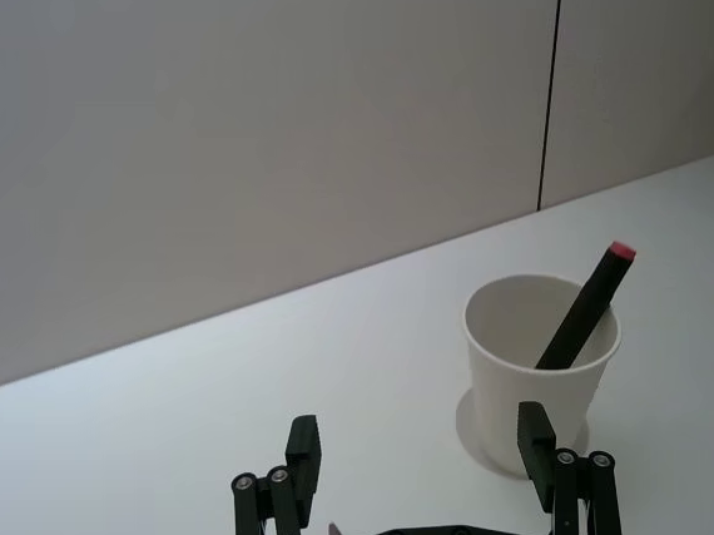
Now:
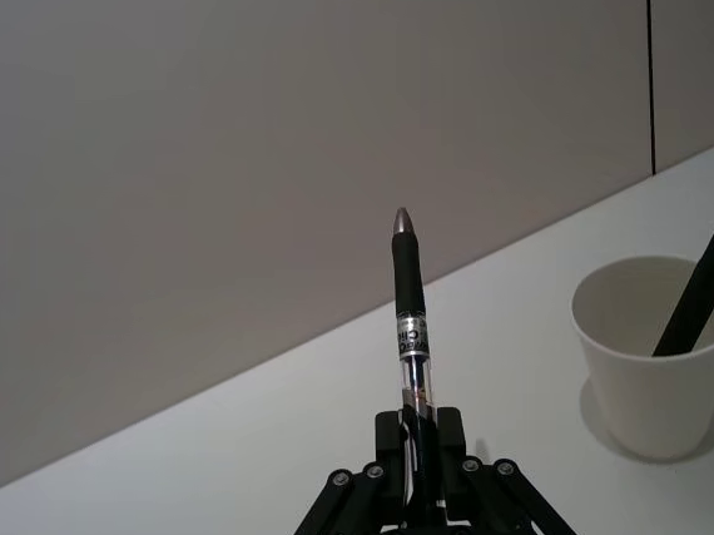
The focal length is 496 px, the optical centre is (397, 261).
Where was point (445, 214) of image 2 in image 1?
[341, 215]
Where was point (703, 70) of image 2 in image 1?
[592, 121]
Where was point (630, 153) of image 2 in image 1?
[523, 185]
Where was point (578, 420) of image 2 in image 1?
[451, 433]
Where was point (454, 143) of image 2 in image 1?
[360, 143]
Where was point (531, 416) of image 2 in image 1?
[406, 426]
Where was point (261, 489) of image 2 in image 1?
[87, 494]
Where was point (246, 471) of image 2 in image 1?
[71, 473]
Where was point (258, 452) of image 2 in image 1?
[91, 451]
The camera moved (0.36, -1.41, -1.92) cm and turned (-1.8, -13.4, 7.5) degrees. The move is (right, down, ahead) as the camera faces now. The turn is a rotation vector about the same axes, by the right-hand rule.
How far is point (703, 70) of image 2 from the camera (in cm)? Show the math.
Match in image 1: (592, 121)
Lens distortion: small
With the camera's turn undone = (592, 121) rotated by (1.8, 13.4, -7.5) degrees = (720, 49)
Parallax in y = 49 - 70 = -21 px
Pixels from centre = 49 - 261 = -212 px
Depth = (focal length × move down - pixels from centre × move ahead) / parallax = (496 × (-1.41) - (-212) × (-1.92)) / (-21) = (-699.36 - 407.04) / (-21) = -1106.4 / (-21) = 52.7 cm
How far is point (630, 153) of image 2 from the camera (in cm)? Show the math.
Match in image 1: (523, 185)
Lens distortion: small
With the camera's turn undone = (523, 185) rotated by (1.8, 13.4, -7.5) degrees = (644, 136)
Parallax in y = 136 - 153 = -17 px
Pixels from centre = 136 - 261 = -125 px
Depth = (focal length × move down - pixels from centre × move ahead) / parallax = (496 × (-1.41) - (-125) × (-1.92)) / (-17) = (-699.36 - 240) / (-17) = -939.36 / (-17) = 55.3 cm
